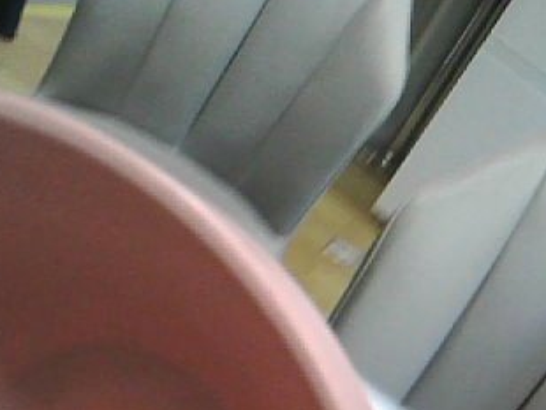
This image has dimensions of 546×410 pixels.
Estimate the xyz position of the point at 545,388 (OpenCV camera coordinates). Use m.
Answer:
(0.304, 0.205, 0.936)

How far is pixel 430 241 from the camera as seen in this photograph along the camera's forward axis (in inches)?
34.92

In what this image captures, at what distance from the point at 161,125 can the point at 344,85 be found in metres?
0.321

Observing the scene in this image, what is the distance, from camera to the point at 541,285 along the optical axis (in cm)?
93.0

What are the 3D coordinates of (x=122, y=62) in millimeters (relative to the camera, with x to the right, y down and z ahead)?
(-228, -217, 1392)

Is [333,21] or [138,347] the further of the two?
[333,21]

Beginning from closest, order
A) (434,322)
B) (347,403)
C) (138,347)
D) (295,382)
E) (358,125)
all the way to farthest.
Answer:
(347,403), (295,382), (138,347), (434,322), (358,125)

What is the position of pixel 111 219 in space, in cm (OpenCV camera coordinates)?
(-2.4, 0.2, 13.5)

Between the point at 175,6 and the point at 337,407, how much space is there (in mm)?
1348

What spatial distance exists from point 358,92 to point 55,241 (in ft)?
3.915

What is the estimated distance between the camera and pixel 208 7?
1.400 meters

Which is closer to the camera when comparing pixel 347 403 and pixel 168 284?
pixel 347 403

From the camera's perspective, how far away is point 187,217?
10.2 cm

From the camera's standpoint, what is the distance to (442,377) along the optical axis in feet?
3.122

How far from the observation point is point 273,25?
1407 mm

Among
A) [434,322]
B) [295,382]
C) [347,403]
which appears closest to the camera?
[347,403]

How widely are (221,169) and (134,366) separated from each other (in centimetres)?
131.9

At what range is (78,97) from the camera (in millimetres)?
1396

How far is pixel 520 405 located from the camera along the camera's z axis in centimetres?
94.8

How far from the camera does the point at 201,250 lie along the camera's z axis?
5.04 inches

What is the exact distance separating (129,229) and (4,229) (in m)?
0.021

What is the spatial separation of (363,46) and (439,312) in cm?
54.2

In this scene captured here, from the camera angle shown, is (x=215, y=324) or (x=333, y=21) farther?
(x=333, y=21)
